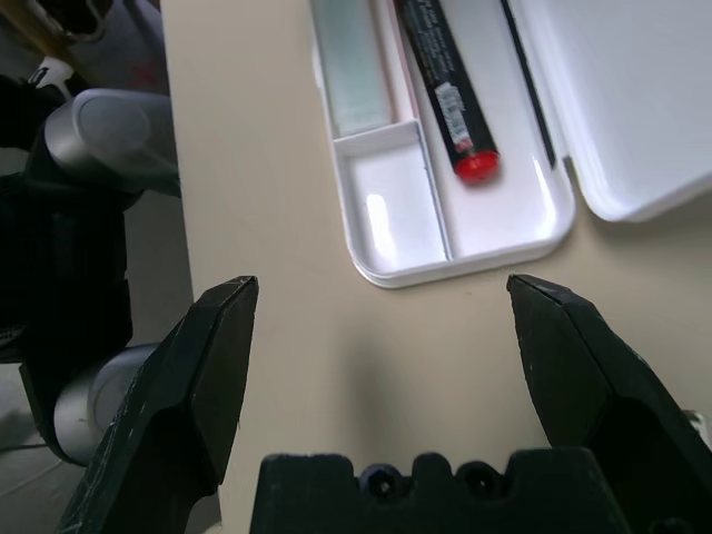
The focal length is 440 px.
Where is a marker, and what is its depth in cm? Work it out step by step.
Position in the image: (468, 139)
Opposite edges: (428, 95), (468, 81)
Apparent size = sqrt((468 - 428)**2 + (95 - 81)**2) = 42 px
Actual size ~ 1.7 cm
Depth = focal length * actual size / apparent size = 440 * 1.7 / 42 = 17.8 cm
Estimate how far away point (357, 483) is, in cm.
6.1
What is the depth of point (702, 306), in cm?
15.3
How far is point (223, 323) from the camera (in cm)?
9.5
